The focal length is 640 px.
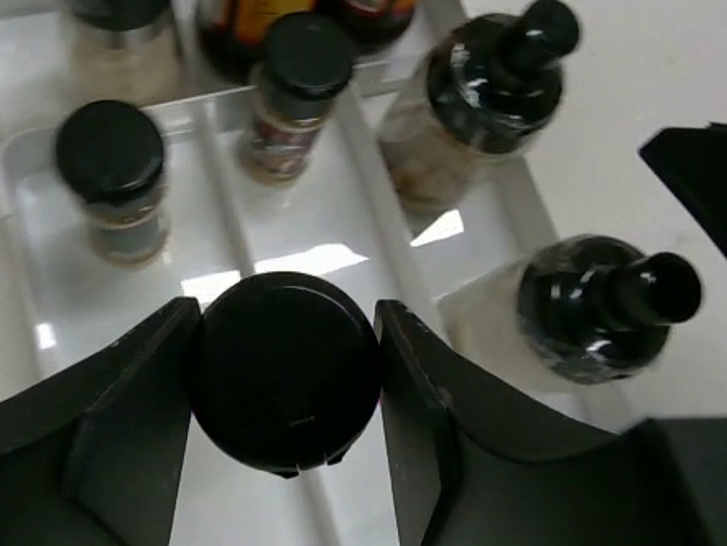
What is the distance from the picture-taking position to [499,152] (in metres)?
0.286

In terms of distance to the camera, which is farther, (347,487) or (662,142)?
(347,487)

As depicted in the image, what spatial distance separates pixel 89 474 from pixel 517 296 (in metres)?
0.218

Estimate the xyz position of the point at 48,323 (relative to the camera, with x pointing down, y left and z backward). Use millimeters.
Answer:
(24, 153, -300)

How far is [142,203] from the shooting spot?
234 millimetres

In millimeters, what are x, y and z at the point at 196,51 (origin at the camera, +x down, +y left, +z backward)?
(-127, 96, -356)

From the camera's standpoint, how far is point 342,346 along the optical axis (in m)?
0.127

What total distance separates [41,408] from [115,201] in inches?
6.13

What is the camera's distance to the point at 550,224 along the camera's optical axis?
1.160ft

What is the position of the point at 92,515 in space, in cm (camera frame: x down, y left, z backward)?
(3.0, 3.3, -7.7)

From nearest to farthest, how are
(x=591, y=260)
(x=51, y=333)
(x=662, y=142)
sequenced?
1. (x=662, y=142)
2. (x=591, y=260)
3. (x=51, y=333)

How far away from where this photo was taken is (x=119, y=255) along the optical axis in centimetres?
29.5

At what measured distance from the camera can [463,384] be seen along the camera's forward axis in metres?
0.095

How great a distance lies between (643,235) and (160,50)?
308mm

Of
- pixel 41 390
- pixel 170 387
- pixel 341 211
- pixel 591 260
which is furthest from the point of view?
pixel 341 211

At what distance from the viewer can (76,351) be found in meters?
0.302

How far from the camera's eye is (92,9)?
229mm

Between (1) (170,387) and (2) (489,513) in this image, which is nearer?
(2) (489,513)

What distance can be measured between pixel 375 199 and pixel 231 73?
0.350ft

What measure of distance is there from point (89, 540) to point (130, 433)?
1.8cm

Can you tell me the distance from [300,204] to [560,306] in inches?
6.13

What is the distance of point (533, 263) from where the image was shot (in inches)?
10.71
